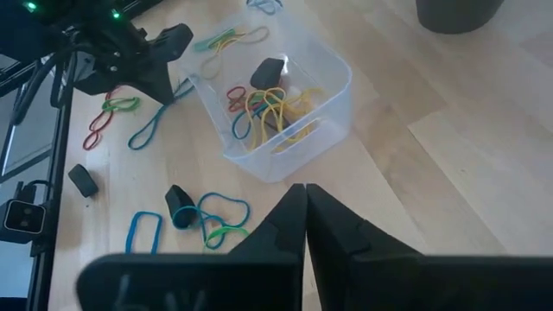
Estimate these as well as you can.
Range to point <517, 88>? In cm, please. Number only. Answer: 27.0
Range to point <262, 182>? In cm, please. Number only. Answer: 31.5
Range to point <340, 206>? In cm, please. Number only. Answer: 8.3
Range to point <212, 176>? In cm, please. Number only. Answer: 34.1
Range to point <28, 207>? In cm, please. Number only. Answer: 37.9
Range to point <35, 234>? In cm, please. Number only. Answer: 37.1
